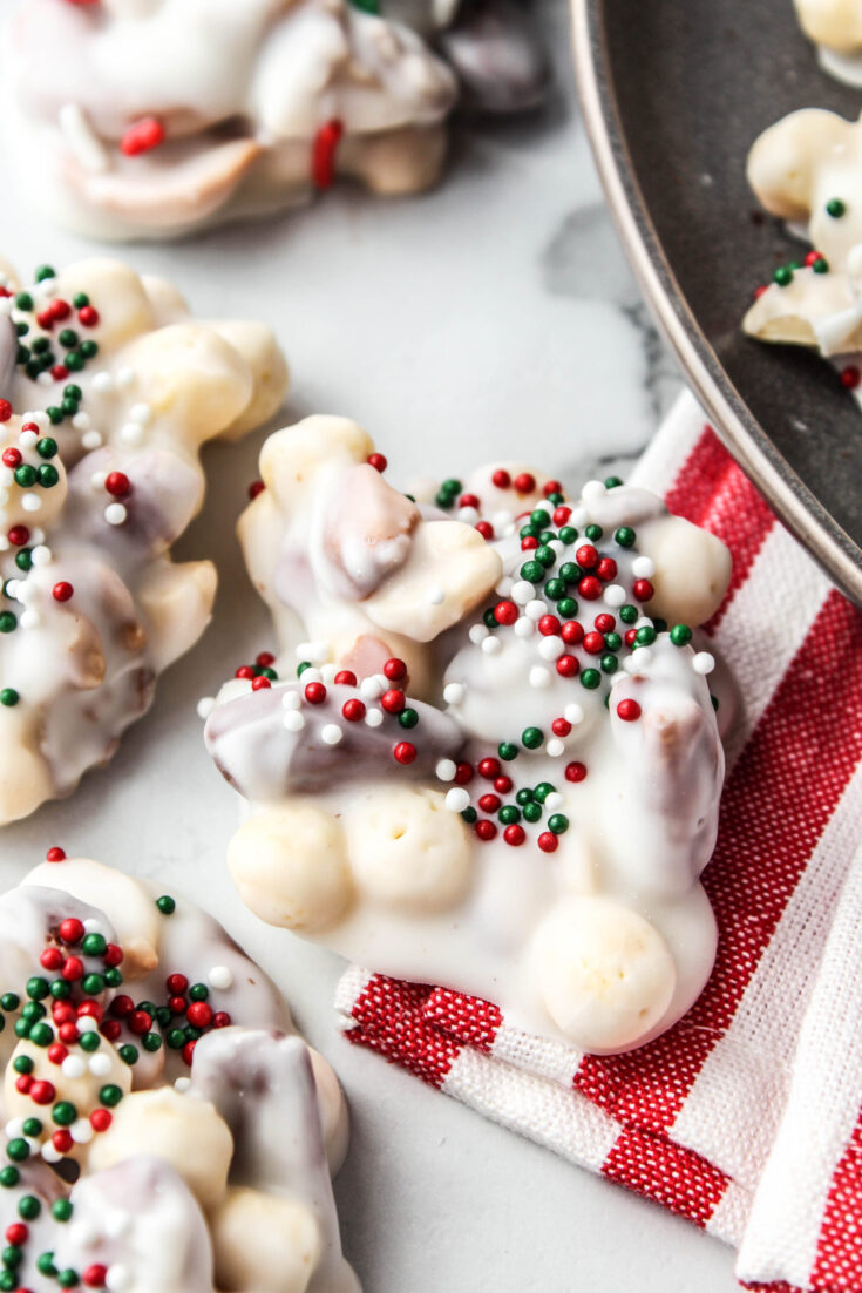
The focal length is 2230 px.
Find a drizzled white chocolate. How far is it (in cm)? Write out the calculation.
Position in the image: (480, 738)
Endpoints: (319, 418), (630, 1043)
Size in the image = sqrt((630 - 319)^2 + (1043 - 418)^2) = 698 px
Real size ≈ 6.0 cm
Distance from the camera = focal length * real size / size in the image = 2230 * 6.0 / 698 = 19.2 cm
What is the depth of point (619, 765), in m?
0.19
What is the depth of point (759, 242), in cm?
22.2
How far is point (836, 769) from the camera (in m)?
0.21
